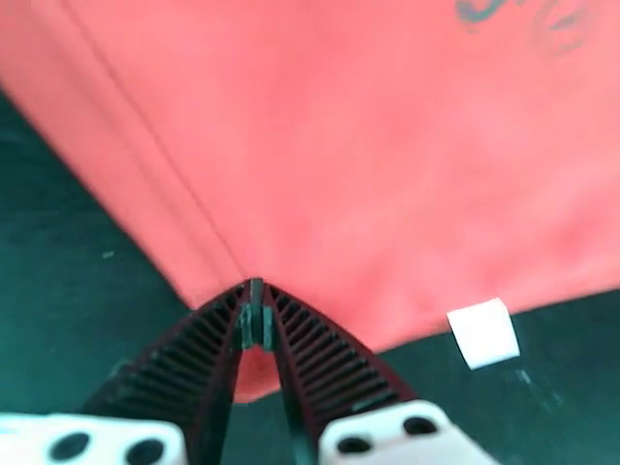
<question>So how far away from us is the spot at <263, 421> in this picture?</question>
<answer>17.3 centimetres.</answer>
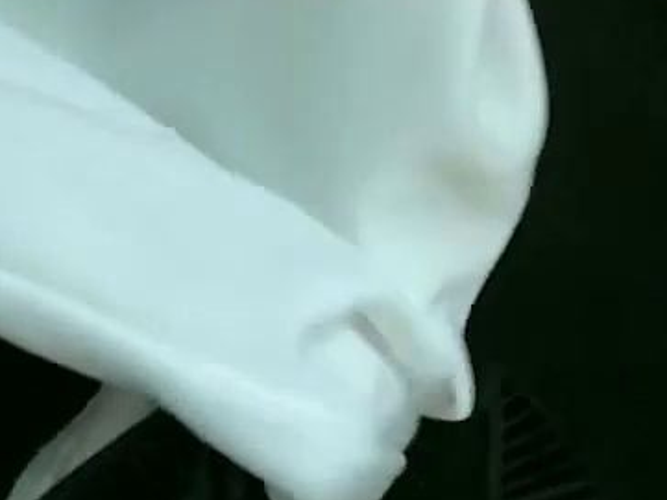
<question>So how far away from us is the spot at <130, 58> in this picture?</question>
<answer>15.0 centimetres.</answer>
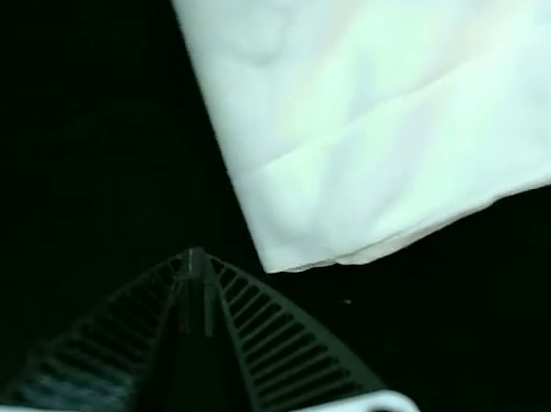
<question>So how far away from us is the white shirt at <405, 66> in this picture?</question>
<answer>16.8 centimetres.</answer>
